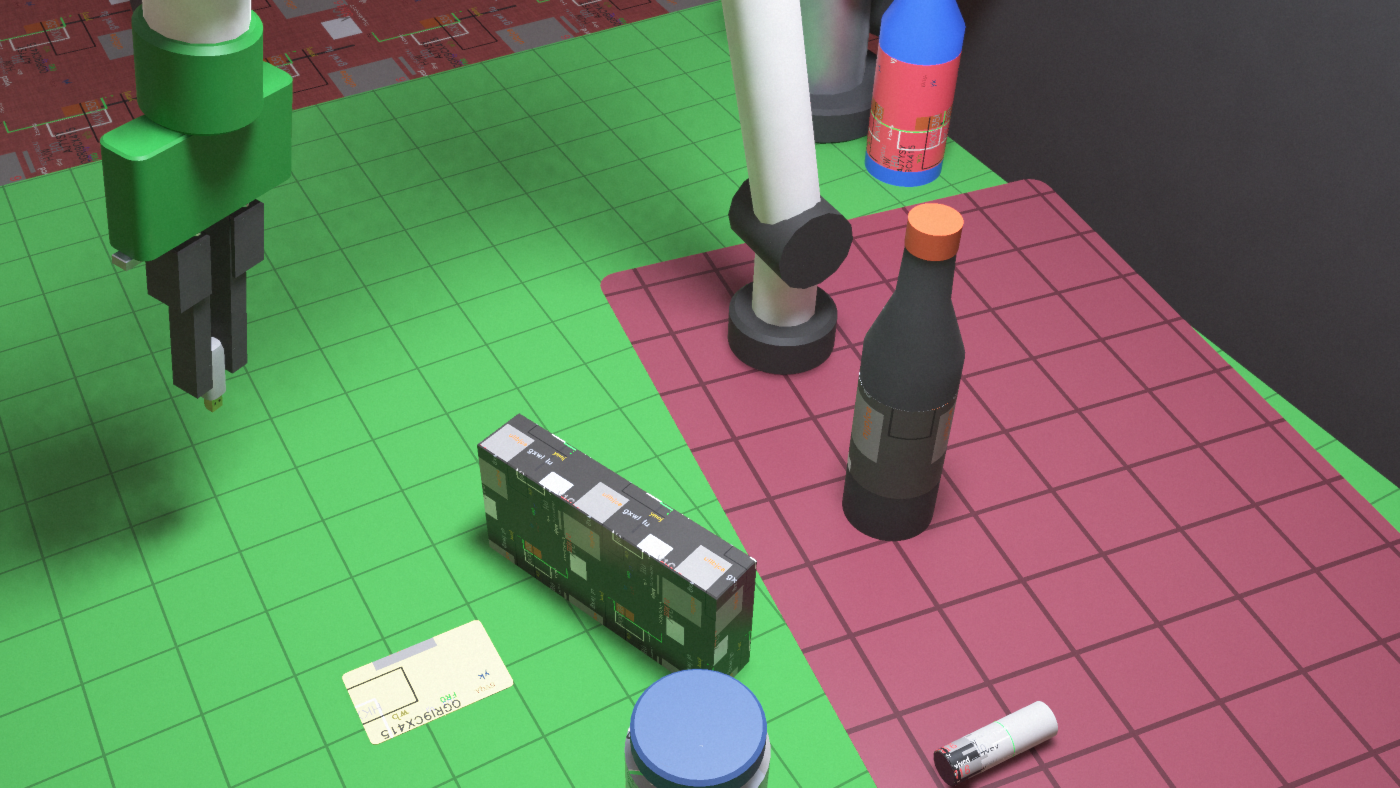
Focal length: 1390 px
How long does the card at 426,681 measure from end to end?
a. 39 mm b. 183 mm c. 395 mm d. 85 mm
d. 85 mm

Width of the bottle at 907,387 greater than 40 mm?
a. No b. Yes
b. Yes

How long is the box at 617,551 in actual size?
a. 442 mm b. 189 mm c. 289 mm
b. 189 mm

Estimate the distance between the camera and the bottle at 907,387.
a. 799 mm b. 532 mm
a. 799 mm

